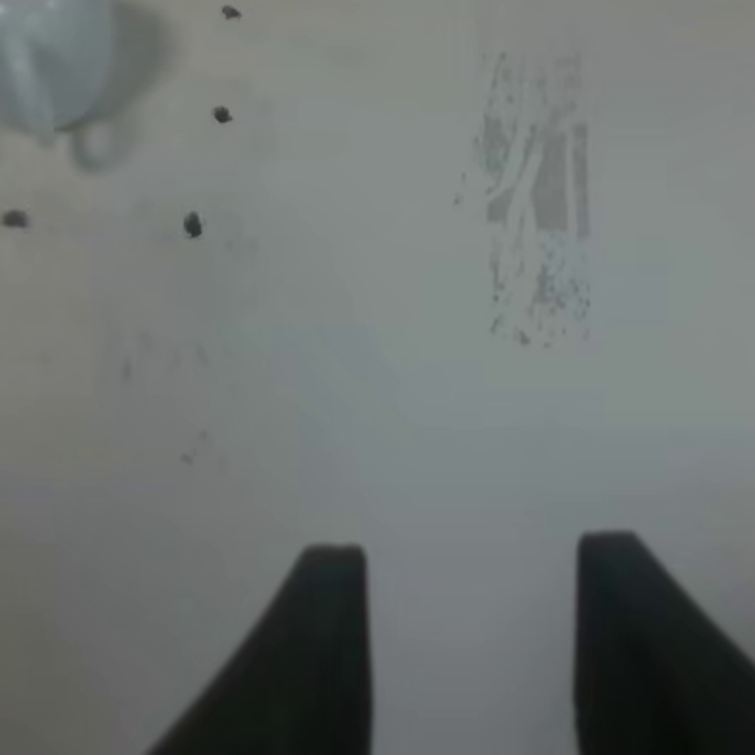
The side-to-side move that centers the gripper on the teapot at 20,16 is six inches to the left.
The along-axis distance from the fingertips to the teapot at 20,16 works out to fourteen inches.
